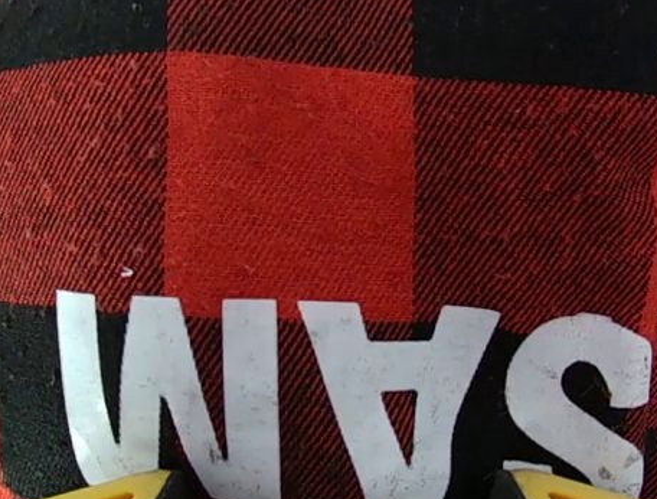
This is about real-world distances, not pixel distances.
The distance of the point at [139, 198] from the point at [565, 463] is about 77 mm.
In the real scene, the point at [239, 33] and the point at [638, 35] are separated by 58 mm, point to point.
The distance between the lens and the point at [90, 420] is 98 mm.
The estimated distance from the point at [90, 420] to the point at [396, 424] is 53 mm.
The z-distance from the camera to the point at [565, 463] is 86 mm.
